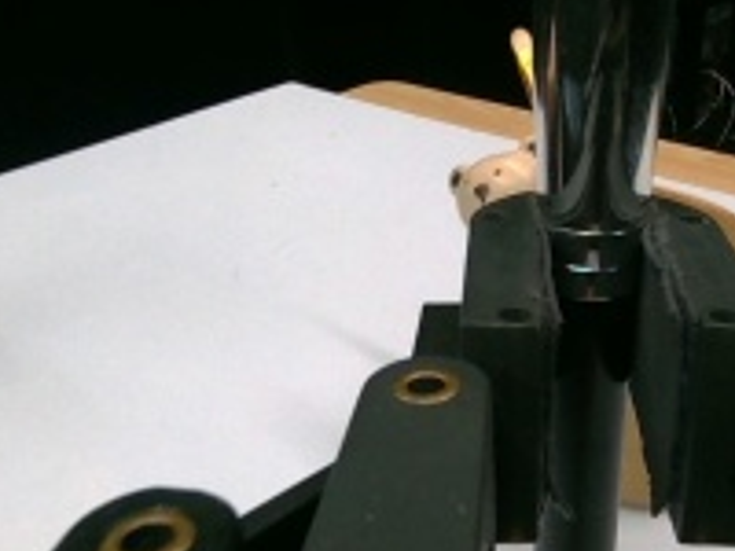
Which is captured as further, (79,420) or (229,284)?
(229,284)

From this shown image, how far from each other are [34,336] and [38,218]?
130 millimetres

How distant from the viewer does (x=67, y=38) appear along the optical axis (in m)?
1.22

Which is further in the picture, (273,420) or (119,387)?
(119,387)

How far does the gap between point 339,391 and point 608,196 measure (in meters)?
0.23

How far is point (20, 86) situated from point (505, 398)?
1248 millimetres

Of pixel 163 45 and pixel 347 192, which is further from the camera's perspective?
pixel 163 45

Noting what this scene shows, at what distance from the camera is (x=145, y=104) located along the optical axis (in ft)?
4.35

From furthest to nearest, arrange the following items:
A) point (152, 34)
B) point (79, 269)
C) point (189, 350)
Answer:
point (152, 34) > point (79, 269) > point (189, 350)

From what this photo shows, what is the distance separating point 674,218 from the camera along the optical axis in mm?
90

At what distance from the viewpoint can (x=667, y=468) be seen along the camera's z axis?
0.249 ft

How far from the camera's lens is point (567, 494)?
0.316 ft

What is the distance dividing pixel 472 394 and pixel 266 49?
1.46 m

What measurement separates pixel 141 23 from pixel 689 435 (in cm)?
133.1

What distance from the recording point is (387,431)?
6.4 cm

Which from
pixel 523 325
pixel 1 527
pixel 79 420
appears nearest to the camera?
pixel 523 325

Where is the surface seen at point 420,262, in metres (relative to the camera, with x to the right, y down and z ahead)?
(0.027, -0.006, 0.384)

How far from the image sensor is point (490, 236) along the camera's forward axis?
91mm

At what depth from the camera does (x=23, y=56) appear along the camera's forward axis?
118.3 cm

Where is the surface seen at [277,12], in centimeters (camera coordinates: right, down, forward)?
(-15.3, -46.6, 144.3)

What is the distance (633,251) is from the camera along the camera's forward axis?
87 millimetres

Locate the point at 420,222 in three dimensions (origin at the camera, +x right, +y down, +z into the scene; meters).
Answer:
(0.029, -0.028, 0.423)

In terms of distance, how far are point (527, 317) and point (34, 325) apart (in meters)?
0.35
